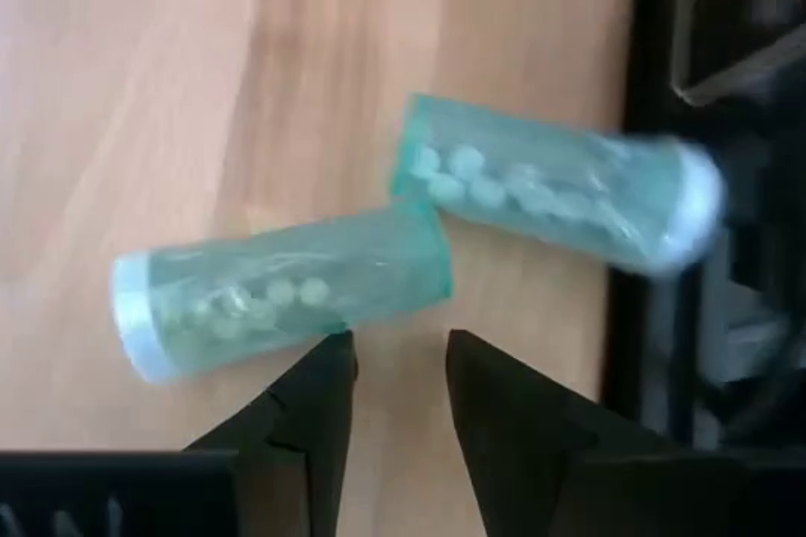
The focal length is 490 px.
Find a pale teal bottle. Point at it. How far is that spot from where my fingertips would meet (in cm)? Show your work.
Where the fingertips would meet: at (395, 358), depth ≈ 11.0 cm
Pale teal bottle: at (609, 196), depth ≈ 9.4 cm
Forward = object depth − fingertip depth = 9.4 − 11.0 = -1.6 cm
Right of the fingertips ≈ 4.0 cm
Down from the fingertips ≈ -3.4 cm
Straight-line distance = √(forward² + right² + down²) = √((-1.6)² + 4.0² + (-3.4)²) = 5.5 cm
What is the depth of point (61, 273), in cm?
10.7
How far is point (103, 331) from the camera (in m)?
0.11
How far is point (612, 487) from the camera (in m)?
0.05
